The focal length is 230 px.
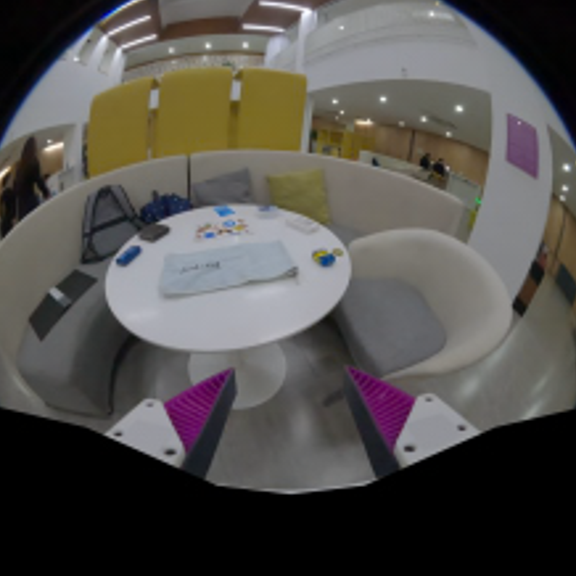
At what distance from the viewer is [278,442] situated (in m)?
0.840

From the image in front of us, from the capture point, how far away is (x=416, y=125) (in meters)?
5.799

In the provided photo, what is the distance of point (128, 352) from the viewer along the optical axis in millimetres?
1086

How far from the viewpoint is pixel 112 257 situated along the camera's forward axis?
41.61 inches

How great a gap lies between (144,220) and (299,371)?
1310 mm

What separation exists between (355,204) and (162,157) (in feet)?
4.795

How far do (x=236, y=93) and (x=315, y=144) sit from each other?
7360mm

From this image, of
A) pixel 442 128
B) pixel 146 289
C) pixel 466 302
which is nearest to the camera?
pixel 146 289

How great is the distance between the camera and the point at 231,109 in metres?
1.418

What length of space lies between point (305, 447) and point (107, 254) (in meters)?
1.467

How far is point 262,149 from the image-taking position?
162.6cm

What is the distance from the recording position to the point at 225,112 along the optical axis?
130.6cm

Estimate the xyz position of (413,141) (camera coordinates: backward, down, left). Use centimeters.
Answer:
(-720.5, -621.1, -531.4)

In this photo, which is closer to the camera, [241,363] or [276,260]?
[276,260]

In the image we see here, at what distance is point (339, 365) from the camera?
46.82 inches

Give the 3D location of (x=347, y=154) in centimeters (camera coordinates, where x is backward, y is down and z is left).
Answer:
(-736.5, -495.2, -219.8)

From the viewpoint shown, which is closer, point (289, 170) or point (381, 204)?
point (381, 204)

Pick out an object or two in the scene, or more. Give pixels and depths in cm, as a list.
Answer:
- round white table [159,313]: 47.2 cm
- pale folded towel [212,273]: 58.4 cm
- yellow cushion [302,191]: 149.7 cm
- curved white bench [418,281]: 95.7 cm
